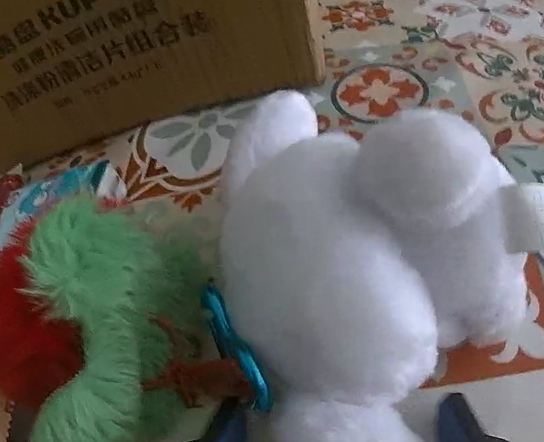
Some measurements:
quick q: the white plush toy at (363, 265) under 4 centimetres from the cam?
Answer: Nope.
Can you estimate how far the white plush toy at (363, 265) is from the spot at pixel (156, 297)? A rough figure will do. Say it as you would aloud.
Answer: Six centimetres.
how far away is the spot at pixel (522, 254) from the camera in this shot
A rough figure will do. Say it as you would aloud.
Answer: Nine centimetres.
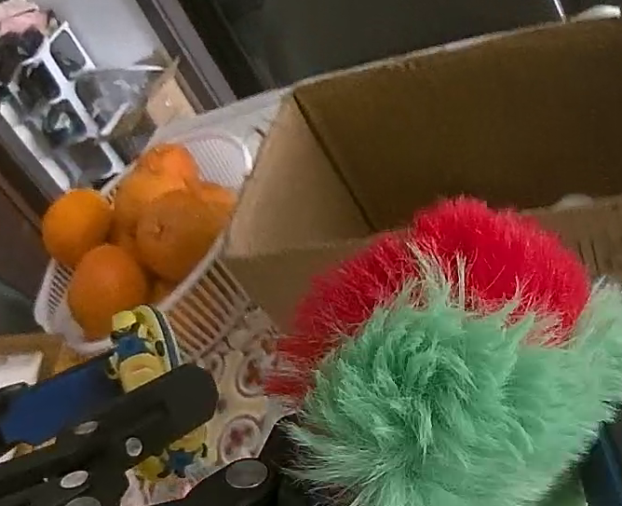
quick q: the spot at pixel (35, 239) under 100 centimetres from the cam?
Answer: Nope.
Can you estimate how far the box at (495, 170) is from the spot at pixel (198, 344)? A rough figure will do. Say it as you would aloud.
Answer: Twenty-seven centimetres.
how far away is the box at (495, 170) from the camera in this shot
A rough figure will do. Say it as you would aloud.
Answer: Thirty-seven centimetres.
